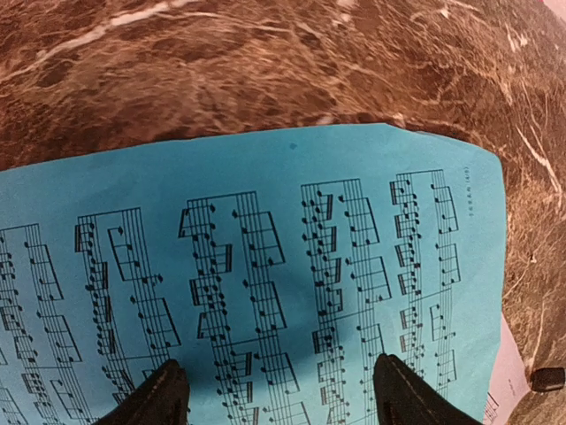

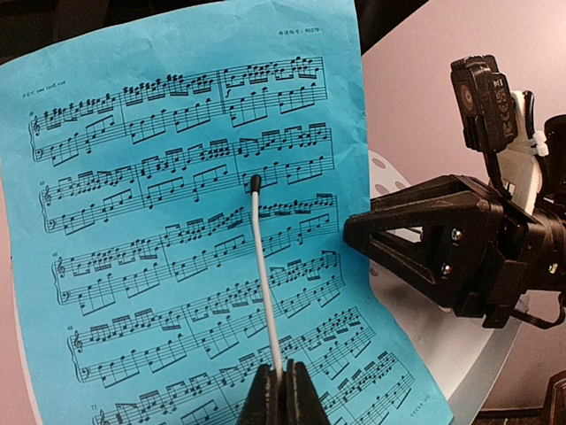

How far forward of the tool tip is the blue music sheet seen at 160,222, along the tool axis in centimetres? 7.9
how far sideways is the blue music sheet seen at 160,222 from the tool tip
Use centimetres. 6.6 to the left
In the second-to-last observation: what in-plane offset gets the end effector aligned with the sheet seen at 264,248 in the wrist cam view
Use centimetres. 0.6 to the left, then 3.4 up
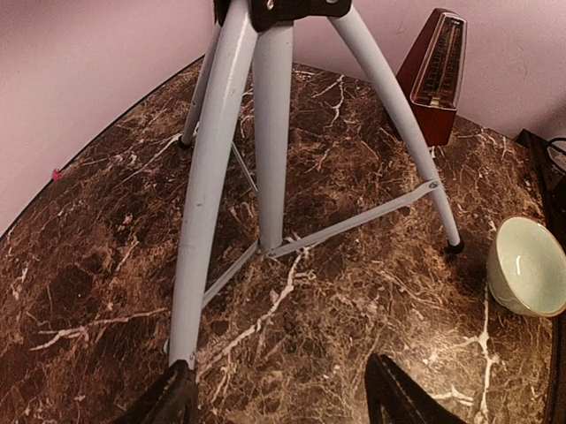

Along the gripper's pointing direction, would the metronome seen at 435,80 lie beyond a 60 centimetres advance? No.
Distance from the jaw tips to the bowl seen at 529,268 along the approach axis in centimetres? 15.4
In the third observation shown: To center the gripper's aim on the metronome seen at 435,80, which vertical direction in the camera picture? up
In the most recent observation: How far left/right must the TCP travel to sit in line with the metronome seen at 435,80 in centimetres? 21.8 to the right
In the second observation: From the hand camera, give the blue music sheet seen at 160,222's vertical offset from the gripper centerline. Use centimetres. 1.9 up
